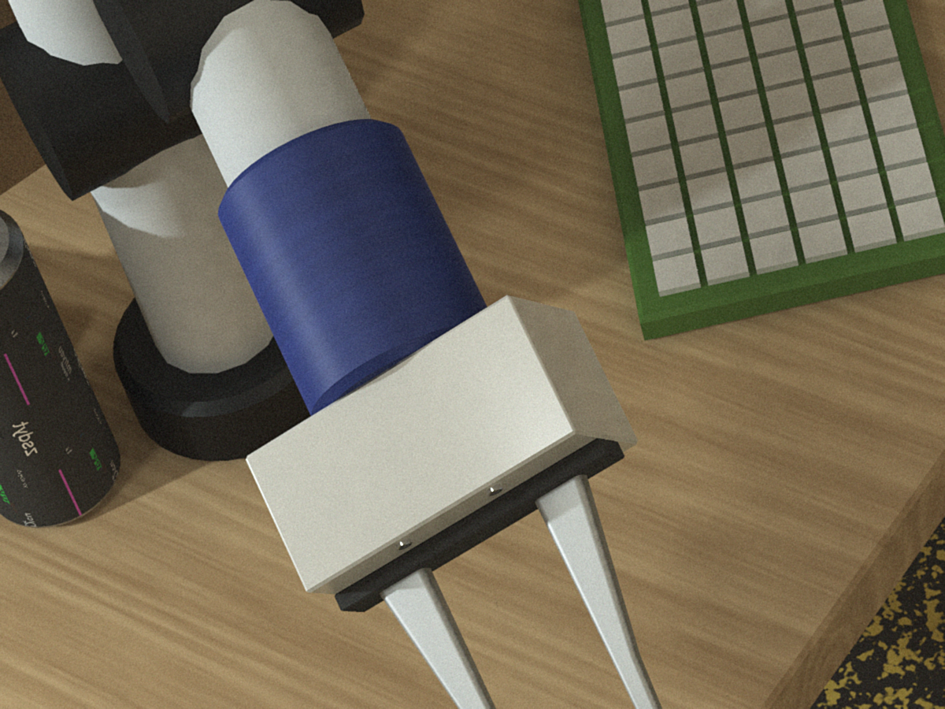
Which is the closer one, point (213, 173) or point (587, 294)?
point (213, 173)

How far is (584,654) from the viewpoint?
130.4 cm

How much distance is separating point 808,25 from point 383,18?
0.625 ft

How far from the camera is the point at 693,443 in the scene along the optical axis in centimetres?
135.7

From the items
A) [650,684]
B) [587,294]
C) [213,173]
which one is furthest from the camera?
[587,294]

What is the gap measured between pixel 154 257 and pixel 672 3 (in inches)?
10.71

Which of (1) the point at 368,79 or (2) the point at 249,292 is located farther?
(1) the point at 368,79

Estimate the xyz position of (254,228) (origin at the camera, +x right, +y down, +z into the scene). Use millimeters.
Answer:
(-67, -39, 1123)

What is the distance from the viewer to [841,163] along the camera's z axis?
4.627ft

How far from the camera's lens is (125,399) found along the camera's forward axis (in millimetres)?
1432

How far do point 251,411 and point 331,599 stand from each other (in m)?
0.082

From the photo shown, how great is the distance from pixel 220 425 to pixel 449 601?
0.117m

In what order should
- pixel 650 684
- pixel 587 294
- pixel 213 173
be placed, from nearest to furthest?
pixel 650 684, pixel 213 173, pixel 587 294

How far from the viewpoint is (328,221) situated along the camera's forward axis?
1111 millimetres

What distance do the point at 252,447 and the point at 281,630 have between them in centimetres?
8.4

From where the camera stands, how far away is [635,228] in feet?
4.642

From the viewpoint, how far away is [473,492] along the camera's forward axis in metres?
1.089

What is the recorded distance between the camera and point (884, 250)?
138.0 cm

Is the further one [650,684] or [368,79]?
[368,79]

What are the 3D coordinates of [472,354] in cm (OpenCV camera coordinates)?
(0.0, 0.0, 109.2)

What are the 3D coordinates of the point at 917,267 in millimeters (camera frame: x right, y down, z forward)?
(169, -33, 1379)

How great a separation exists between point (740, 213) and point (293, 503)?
0.349 meters

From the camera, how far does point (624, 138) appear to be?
4.750 feet
